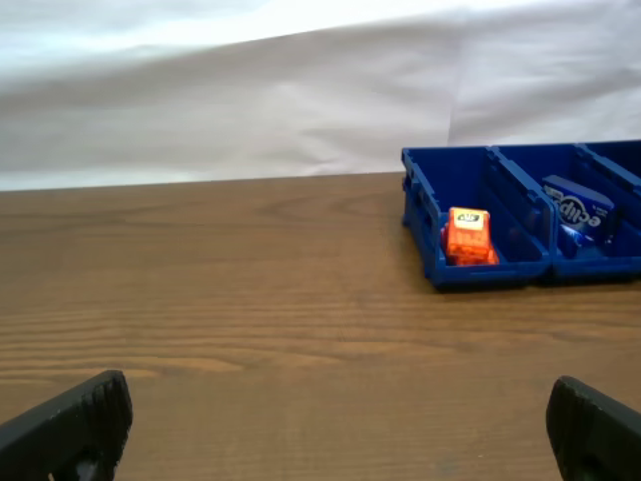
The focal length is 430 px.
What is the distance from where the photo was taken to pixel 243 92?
21.82 inches

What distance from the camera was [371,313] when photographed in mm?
370

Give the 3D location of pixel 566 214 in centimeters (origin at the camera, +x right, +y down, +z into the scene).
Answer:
(24.8, -2.6, 42.8)

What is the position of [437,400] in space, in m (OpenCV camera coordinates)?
(0.080, 0.109, 0.292)

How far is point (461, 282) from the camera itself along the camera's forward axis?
383 mm

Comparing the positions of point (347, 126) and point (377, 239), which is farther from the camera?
point (347, 126)

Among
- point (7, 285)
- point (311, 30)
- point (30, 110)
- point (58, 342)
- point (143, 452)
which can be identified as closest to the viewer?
point (143, 452)

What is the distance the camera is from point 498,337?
1.111 ft

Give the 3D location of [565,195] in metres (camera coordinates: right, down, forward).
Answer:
(0.245, -0.045, 0.426)

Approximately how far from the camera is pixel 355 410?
0.944ft

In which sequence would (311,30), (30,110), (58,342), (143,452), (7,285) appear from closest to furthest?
1. (143,452)
2. (58,342)
3. (7,285)
4. (311,30)
5. (30,110)

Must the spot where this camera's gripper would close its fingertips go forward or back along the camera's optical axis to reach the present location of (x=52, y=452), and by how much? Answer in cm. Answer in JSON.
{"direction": "back", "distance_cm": 2.0}

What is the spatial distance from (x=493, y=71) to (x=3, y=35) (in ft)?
1.957

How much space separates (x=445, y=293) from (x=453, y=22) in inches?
13.31

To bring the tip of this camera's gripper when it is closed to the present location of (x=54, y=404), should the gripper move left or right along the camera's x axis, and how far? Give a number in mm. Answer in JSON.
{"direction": "left", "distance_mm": 51}

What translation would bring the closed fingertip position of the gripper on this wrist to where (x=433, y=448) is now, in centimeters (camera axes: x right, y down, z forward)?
(6.7, 9.1, 16.6)

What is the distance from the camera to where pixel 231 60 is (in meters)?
0.534

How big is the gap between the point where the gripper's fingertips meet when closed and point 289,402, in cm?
21.4

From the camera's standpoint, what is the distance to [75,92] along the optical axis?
0.548 m

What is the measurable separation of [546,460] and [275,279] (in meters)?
0.257

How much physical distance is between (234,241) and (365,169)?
9.13 inches

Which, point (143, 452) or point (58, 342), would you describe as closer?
point (143, 452)

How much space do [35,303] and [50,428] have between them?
1.260ft

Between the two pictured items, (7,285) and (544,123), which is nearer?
(7,285)

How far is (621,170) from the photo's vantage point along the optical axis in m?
0.403

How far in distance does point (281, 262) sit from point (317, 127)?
0.742 ft

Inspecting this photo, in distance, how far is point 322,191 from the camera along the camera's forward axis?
22.67 inches
